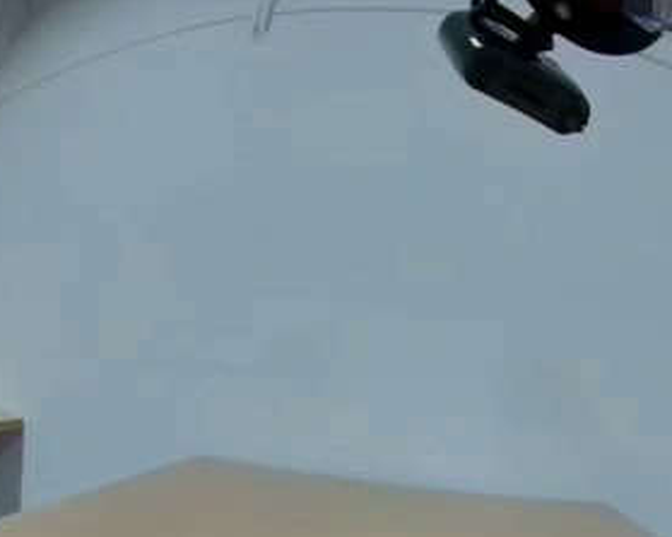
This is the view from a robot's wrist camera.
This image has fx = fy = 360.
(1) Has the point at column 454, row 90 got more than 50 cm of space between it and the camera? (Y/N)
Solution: Y
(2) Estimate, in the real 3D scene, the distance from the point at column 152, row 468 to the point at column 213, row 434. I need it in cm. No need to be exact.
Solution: 20 cm or so.
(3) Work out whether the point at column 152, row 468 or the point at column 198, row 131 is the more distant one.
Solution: The point at column 198, row 131 is further away.
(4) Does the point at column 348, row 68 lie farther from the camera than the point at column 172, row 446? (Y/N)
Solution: Y
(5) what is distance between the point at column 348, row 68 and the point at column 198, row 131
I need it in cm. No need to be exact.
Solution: I get 42 cm.
